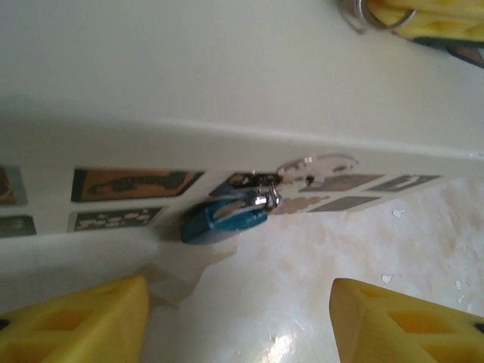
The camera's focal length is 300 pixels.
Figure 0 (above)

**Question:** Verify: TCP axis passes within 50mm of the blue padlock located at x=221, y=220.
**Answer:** Yes

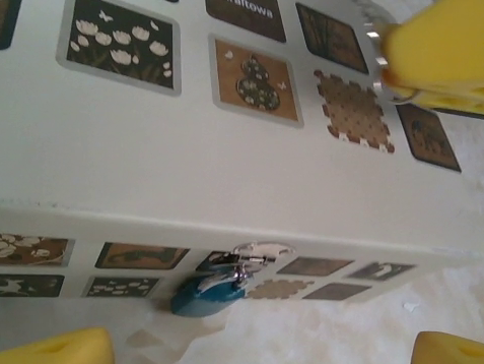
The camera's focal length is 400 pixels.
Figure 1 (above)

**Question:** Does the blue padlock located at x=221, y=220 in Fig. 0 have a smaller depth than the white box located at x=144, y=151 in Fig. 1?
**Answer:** Yes

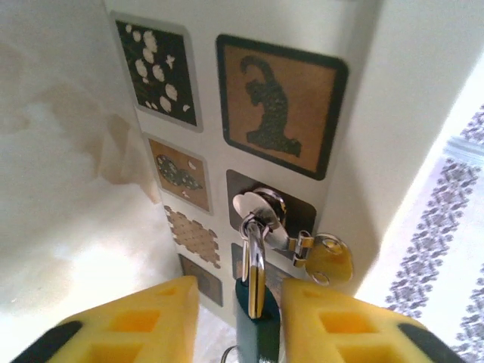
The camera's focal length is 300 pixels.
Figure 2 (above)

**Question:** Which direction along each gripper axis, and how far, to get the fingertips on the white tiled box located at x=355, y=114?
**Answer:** Right 23mm, up 58mm, back 9mm

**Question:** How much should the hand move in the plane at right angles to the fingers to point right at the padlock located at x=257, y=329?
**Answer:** Right 5mm, down 3mm

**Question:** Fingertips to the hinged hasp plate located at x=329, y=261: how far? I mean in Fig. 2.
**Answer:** 30mm

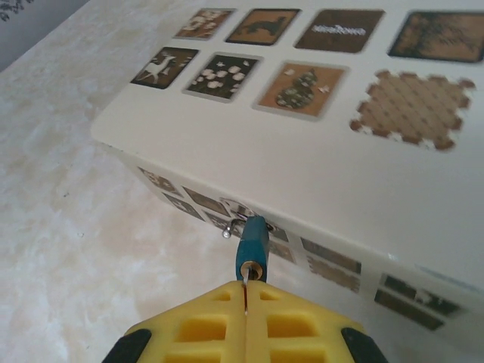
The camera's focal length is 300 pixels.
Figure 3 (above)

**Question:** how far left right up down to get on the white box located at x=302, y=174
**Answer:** Right 25mm, up 23mm

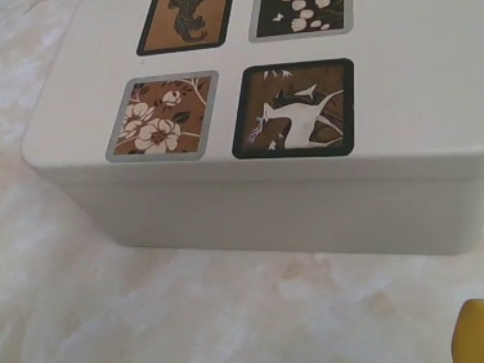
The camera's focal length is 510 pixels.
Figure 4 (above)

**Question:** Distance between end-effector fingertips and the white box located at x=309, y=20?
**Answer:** 132mm

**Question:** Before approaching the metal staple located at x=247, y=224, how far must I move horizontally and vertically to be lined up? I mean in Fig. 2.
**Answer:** Right 2mm, up 23mm

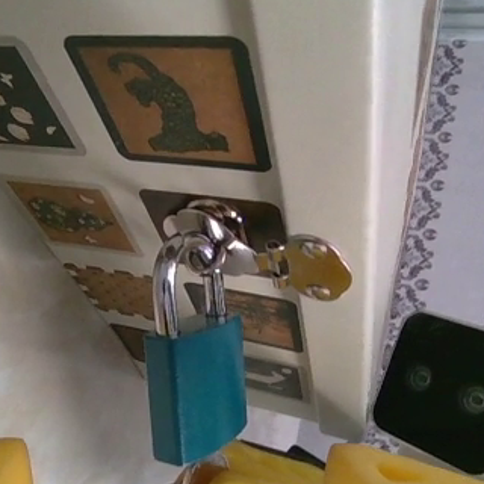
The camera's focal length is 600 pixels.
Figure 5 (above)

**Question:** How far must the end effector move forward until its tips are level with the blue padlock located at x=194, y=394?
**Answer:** 22mm

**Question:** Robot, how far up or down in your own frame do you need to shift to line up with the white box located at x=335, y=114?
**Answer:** Up 54mm

